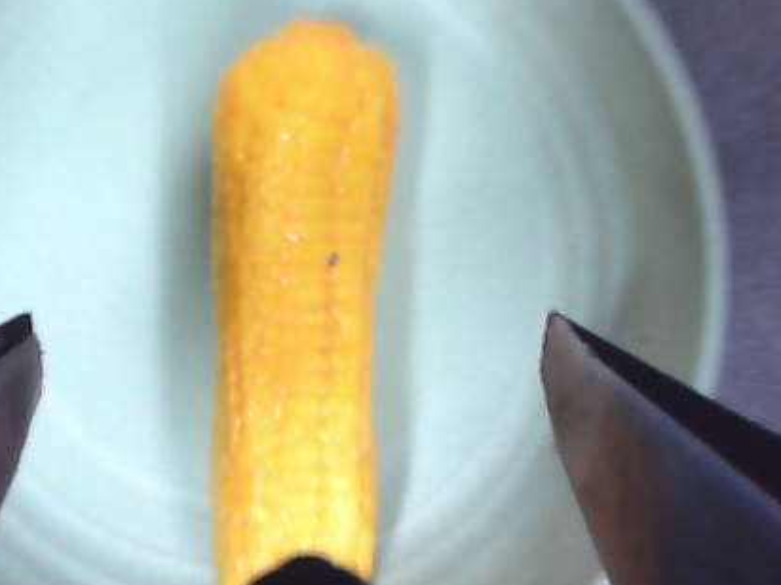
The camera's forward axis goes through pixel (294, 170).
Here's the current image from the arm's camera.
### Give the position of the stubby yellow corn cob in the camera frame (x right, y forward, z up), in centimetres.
(0.2, 17.1, 1.3)

